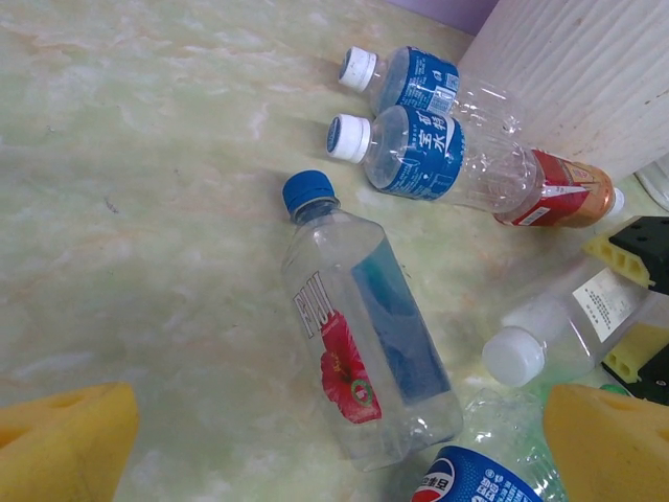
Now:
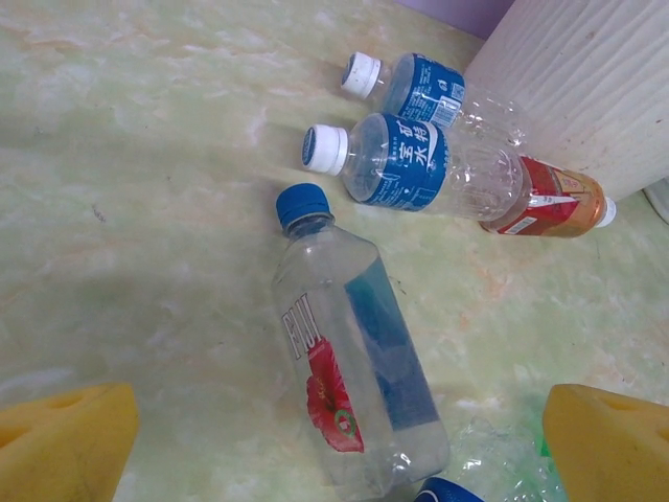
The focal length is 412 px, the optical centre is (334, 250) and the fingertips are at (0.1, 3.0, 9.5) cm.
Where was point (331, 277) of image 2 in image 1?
[341, 257]
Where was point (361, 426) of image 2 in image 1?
[377, 393]
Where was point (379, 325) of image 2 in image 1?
[390, 303]
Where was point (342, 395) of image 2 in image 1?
[358, 365]
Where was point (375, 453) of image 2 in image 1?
[393, 418]
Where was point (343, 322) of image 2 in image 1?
[355, 299]
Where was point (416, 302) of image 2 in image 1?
[421, 285]
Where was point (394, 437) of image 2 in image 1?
[409, 404]
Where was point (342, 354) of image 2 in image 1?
[355, 327]
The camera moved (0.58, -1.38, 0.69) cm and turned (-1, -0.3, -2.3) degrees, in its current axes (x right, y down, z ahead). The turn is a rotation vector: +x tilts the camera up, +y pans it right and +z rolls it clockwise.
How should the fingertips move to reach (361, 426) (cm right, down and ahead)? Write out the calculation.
Same point in image 1: (377, 393)
Lens distortion: small
Without the rotation = (377, 393) rotated by (1, 0.3, 2.3) degrees = (373, 387)
Disparity in y = 387 − 426 = -39 px
Pixels from centre = 387 − 250 = 137 px
Depth = (focal length × move down − pixels from centre × move ahead) ÷ disparity = (412 × (-1.38) − 137 × 0.69) ÷ (-39) = (-568.56 − 94.53) ÷ (-39) = -663.09 ÷ (-39) = 17.0 cm
Right of the camera = (x − centre x) × depth ÷ focal length = (361 − 334) × 17.0 ÷ 412 = 1.1 cm
Down from the camera = (y − centre y) × depth ÷ focal length = (426 − 250) × 17.0 ÷ 412 = 7.3 cm
From the fingertips = (right, down, depth) − fingertips = (1.1, 7.3, 17.0) − (0.1, 3.0, 9.5) = (1.0, 4.3, 7.5) cm
If I closed now, would that point be between the fingertips? no
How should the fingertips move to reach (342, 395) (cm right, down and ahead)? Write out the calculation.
Same point in image 1: (358, 365)
Lens distortion: small
Without the rotation = (358, 365) rotated by (1, 0.3, 2.3) degrees = (356, 358)
Disparity in y = 358 − 395 = -37 px
Pixels from centre = 358 − 250 = 108 px
Depth = (focal length × move down − pixels from centre × move ahead) ÷ disparity = (412 × (-1.38) − 108 × 0.69) ÷ (-37) = (-568.56 − 74.52) ÷ (-37) = -643.08 ÷ (-37) = 17.4 cm
Right of the camera = (x − centre x) × depth ÷ focal length = (342 − 334) × 17.4 ÷ 412 = 0.3 cm
Down from the camera = (y − centre y) × depth ÷ focal length = (395 − 250) × 17.4 ÷ 412 = 6.1 cm
From the fingertips = (right, down, depth) − fingertips = (0.3, 6.1, 17.4) − (0.1, 3.0, 9.5) = (0.2, 3.1, 7.9) cm
If I closed now, would that point be between the fingertips? no
